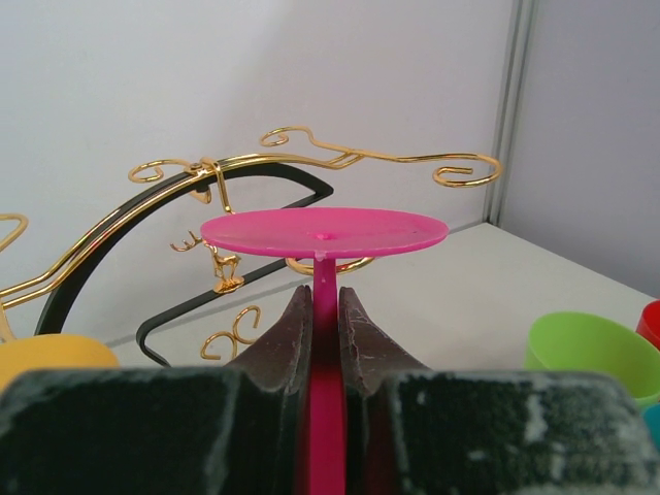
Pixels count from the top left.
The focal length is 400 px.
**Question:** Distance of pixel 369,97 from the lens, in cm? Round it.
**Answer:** 61 centimeters

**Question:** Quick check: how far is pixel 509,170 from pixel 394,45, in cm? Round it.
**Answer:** 37 centimeters

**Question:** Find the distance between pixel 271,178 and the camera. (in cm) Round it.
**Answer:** 59 centimeters

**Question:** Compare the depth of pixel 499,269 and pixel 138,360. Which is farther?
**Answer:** pixel 499,269

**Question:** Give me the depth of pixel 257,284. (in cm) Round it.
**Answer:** 64 centimeters

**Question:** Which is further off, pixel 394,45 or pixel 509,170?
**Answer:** pixel 509,170

